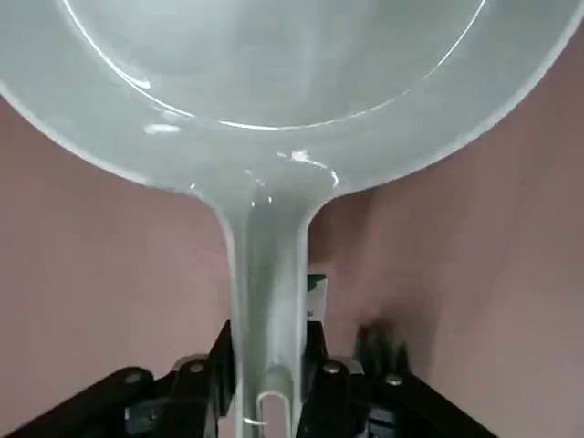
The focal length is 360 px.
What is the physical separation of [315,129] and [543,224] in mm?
142

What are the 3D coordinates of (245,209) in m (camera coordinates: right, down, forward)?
(-0.018, -0.006, 0.138)

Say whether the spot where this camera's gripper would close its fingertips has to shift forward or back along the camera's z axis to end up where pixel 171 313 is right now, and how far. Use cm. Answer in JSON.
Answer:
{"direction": "forward", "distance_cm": 7.5}

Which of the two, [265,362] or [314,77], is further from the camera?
[314,77]

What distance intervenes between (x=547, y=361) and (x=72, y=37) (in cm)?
33.3

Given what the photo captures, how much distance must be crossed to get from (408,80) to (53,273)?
23.5cm

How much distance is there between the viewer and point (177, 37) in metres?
0.160

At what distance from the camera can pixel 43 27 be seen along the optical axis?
0.142 meters

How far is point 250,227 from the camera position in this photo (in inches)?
5.37

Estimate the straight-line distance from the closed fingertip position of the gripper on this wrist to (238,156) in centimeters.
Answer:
8.2

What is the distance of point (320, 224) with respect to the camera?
20.4 cm

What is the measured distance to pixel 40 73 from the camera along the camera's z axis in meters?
0.134

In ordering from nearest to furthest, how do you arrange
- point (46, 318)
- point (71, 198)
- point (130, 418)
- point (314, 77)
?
1. point (130, 418)
2. point (314, 77)
3. point (71, 198)
4. point (46, 318)

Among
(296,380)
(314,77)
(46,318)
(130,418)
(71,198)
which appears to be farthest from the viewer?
(46,318)

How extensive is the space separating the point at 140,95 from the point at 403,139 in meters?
0.121

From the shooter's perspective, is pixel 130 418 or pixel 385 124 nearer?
pixel 130 418

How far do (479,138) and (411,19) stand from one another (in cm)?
6.9

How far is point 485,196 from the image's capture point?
193mm

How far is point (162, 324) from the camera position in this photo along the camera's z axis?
235mm

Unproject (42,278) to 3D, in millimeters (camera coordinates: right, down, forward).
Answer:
(-161, 35, 225)

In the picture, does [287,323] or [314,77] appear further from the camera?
[314,77]

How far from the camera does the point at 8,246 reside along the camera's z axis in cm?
21.6

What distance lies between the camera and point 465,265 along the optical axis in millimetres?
211

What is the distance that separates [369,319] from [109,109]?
187 millimetres

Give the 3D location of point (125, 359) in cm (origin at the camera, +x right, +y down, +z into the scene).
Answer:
(-11.9, 9.6, 24.9)

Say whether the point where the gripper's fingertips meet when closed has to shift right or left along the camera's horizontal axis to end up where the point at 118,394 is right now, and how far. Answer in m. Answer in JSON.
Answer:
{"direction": "left", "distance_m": 0.039}

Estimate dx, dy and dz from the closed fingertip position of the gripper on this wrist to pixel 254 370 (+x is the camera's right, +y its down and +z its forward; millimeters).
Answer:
(-7, 6, -20)
